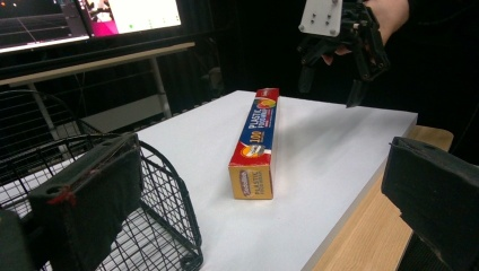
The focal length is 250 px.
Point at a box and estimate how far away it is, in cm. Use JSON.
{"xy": [252, 163], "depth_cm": 30.4}
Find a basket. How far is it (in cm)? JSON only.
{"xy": [157, 244], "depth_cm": 26.7}
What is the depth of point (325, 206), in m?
0.293
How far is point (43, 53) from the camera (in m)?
1.369
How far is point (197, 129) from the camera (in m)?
0.562
